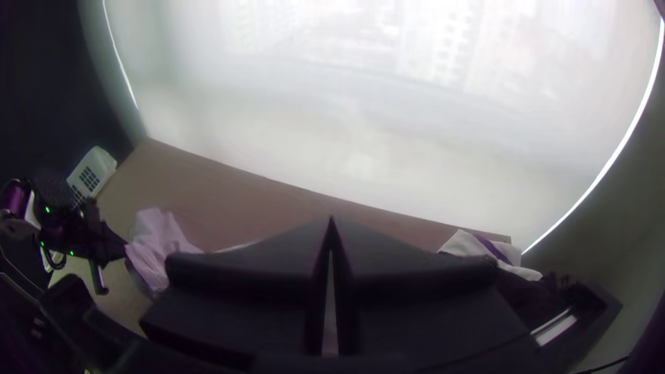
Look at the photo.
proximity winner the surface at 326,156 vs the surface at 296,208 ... The surface at 296,208
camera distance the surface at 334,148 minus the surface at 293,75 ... 0.115m
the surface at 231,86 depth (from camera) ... 0.640m
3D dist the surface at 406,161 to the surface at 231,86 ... 0.545m
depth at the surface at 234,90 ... 0.644m
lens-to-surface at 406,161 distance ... 0.615m
